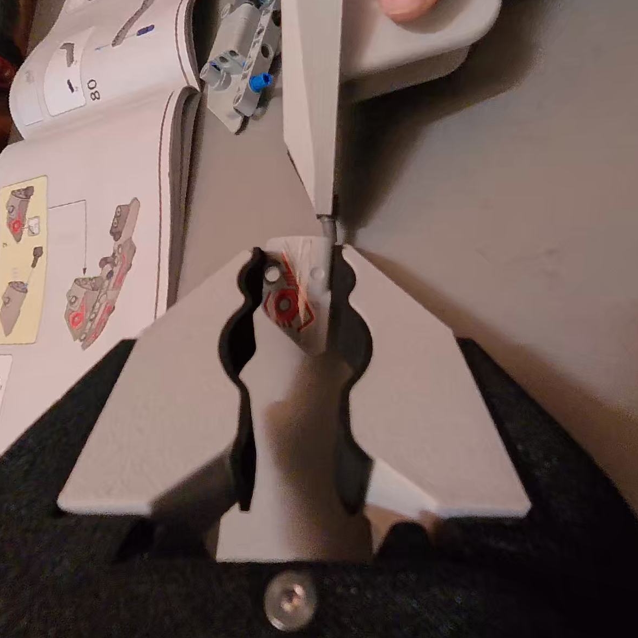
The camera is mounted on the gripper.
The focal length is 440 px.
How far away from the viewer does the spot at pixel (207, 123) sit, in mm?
198mm
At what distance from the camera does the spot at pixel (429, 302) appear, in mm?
141mm
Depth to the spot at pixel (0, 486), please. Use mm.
64mm
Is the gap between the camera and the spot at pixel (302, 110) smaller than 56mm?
no
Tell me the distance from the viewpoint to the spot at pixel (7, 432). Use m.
0.198m
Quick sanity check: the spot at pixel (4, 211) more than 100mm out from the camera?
yes
